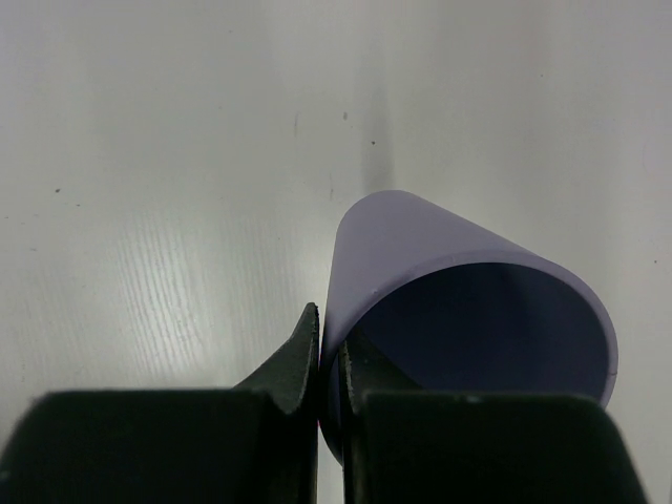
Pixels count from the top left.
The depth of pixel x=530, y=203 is 31.3 centimeters.
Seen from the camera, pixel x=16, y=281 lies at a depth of 28.4 centimeters.
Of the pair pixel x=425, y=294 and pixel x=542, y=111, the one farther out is pixel x=542, y=111.
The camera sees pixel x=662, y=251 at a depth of 33.4 centimeters.
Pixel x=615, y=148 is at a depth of 31.1 centimeters.
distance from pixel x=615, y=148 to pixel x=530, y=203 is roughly 7.7 centimeters
